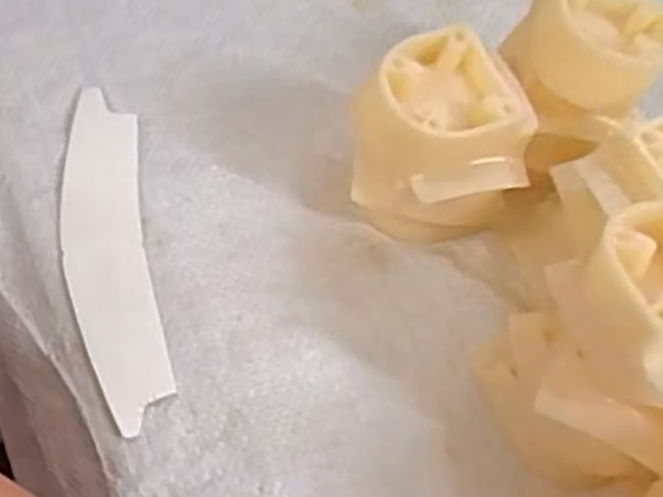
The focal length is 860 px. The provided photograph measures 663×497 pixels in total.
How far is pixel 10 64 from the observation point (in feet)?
1.238

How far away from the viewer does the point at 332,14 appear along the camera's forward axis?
44.3cm

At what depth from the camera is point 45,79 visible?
0.377 m

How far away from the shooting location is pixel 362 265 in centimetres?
37.8

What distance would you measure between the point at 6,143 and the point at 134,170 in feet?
0.191

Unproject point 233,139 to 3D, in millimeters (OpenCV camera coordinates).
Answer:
(-45, -49, 389)

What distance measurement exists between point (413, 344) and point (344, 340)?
28mm

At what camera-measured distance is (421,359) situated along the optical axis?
366 mm

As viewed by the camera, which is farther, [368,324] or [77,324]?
[368,324]

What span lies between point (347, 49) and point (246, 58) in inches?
1.99

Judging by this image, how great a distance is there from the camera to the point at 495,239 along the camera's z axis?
0.406 meters

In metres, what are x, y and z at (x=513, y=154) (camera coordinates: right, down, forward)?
(0.065, -0.036, 0.360)

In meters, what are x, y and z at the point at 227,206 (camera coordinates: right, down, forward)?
(-0.046, -0.018, 0.372)

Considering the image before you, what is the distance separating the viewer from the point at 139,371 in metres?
0.326

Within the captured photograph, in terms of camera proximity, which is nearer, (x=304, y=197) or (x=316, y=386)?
(x=316, y=386)

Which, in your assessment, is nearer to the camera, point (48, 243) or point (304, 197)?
point (48, 243)

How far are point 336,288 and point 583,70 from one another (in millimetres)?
123

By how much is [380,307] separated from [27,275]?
148mm

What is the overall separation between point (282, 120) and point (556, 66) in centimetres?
11.2

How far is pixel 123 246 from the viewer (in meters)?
0.352

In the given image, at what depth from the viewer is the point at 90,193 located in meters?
0.357
